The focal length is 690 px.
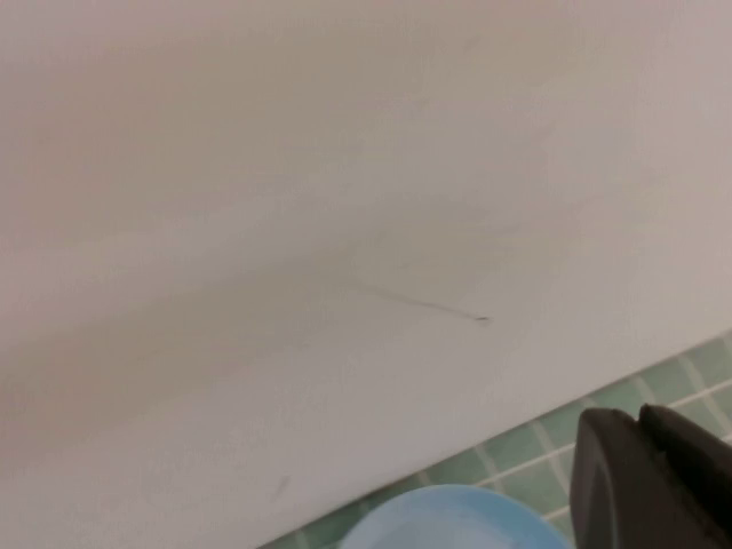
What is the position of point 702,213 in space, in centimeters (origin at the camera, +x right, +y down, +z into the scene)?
(21.1, -4.3, 44.4)

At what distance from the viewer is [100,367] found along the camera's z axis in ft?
0.979

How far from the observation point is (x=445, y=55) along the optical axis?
10.88 inches

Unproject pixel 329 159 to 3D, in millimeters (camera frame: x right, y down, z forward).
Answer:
(-16, -50, 285)

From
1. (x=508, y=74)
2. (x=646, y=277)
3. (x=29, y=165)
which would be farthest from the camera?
(x=646, y=277)

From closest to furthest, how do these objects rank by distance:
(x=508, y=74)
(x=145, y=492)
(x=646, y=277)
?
(x=508, y=74) → (x=145, y=492) → (x=646, y=277)

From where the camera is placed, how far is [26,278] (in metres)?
0.260

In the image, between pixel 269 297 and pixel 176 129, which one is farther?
pixel 269 297

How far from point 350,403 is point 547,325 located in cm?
14.1

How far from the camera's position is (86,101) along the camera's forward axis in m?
0.228

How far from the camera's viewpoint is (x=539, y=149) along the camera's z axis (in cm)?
33.3

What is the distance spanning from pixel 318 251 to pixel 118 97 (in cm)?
11.2

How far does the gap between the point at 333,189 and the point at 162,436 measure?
158 mm

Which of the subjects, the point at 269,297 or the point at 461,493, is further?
the point at 461,493

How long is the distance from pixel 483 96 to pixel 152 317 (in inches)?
6.64

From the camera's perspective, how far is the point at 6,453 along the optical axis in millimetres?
312

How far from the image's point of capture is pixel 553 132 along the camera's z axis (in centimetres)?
32.9

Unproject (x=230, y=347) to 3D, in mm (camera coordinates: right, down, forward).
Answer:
(-65, 31, 327)

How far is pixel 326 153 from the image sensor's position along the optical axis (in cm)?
28.3

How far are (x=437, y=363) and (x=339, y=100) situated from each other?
20.1 cm

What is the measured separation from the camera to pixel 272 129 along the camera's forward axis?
0.264 m

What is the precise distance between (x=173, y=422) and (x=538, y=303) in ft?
0.733
